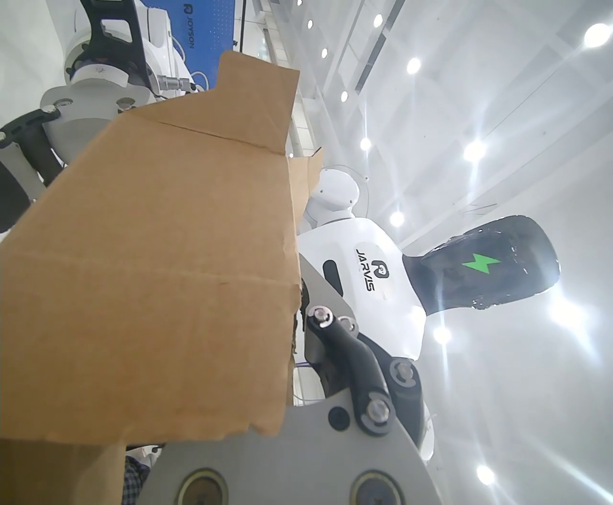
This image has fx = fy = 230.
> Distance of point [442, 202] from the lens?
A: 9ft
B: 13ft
B
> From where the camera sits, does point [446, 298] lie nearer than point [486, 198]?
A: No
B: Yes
B
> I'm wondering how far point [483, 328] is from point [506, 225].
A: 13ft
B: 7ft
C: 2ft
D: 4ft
A
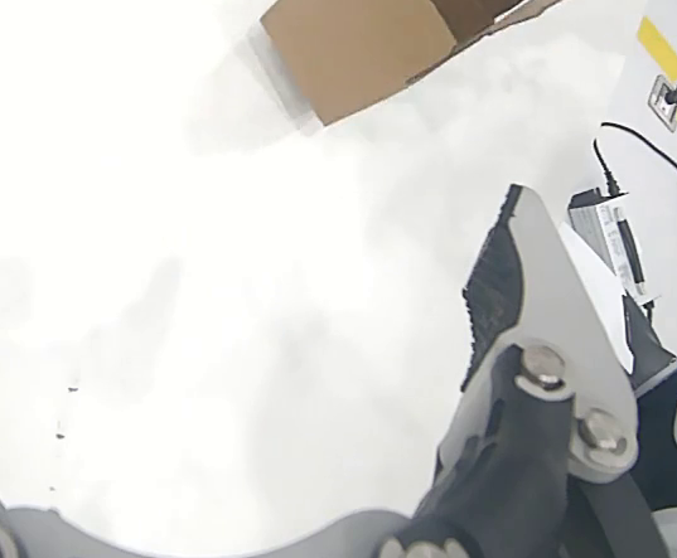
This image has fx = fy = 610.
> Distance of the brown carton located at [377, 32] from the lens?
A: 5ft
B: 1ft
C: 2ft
B
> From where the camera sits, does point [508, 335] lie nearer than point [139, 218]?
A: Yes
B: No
A
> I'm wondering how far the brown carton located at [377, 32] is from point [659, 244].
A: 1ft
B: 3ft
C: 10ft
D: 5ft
D
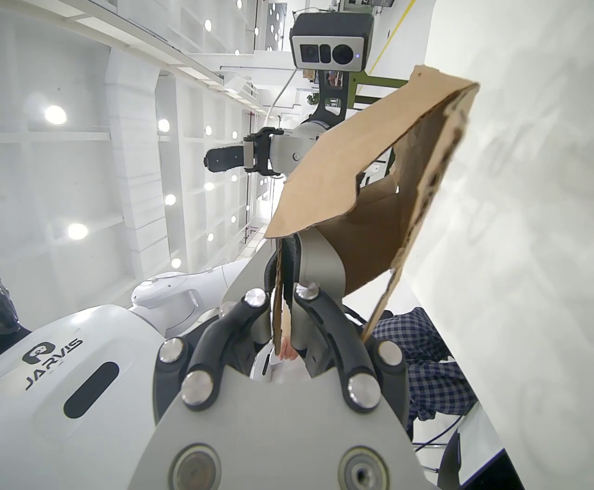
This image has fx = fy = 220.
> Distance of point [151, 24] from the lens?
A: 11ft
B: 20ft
A
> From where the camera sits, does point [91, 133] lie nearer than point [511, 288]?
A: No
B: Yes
A
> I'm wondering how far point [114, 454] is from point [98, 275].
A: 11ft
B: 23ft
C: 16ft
C
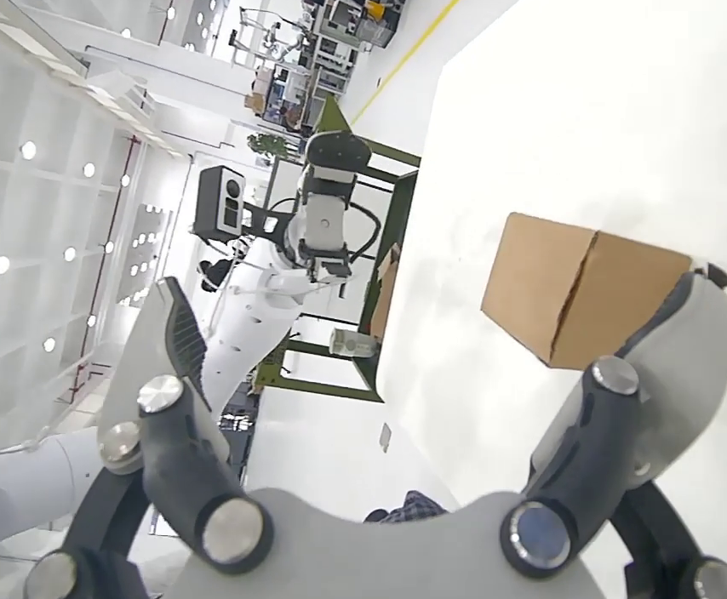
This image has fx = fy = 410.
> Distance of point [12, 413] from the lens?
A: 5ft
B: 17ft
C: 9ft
B
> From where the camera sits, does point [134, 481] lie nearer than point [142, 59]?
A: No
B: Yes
B
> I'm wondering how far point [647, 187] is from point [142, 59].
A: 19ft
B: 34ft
A
